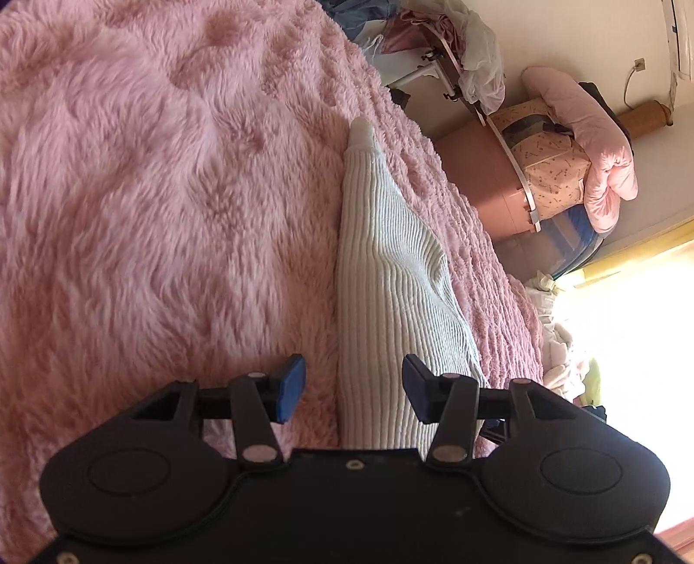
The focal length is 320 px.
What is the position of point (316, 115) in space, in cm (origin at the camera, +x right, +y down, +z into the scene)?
(-3.8, -15.7, 27.4)

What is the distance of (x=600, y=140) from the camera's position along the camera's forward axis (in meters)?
0.951

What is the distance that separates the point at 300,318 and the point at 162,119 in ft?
0.441

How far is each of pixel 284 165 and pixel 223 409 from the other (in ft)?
0.563

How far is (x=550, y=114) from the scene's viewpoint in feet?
3.826

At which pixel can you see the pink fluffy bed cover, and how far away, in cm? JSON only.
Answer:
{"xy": [152, 195], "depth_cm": 11.5}

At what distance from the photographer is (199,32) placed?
6.14 inches

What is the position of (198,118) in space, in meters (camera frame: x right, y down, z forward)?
(-0.090, -0.092, 0.148)

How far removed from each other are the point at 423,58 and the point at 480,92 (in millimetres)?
304

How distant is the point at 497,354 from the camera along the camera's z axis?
0.580 metres

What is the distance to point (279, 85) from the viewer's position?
0.766 ft

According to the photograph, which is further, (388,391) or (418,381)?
(388,391)

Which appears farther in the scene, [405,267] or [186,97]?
[405,267]

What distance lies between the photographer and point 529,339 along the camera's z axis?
3.971 ft

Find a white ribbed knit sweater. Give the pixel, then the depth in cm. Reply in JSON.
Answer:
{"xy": [390, 286], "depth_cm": 21.6}

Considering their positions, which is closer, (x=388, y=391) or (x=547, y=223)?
(x=388, y=391)

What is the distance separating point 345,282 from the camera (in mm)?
213

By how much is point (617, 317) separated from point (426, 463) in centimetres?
186.0

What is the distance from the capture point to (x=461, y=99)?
1.383 m
